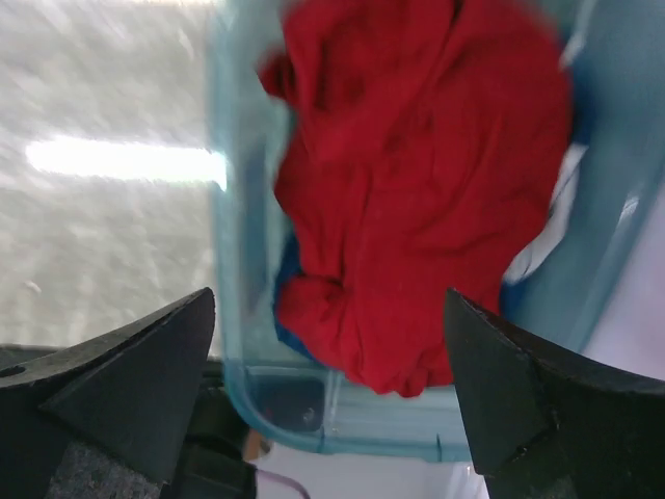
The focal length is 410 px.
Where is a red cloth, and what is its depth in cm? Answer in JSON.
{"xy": [432, 104], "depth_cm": 23.2}
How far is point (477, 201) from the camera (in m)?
0.25
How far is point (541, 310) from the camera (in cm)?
32.3
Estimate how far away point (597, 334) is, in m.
0.29
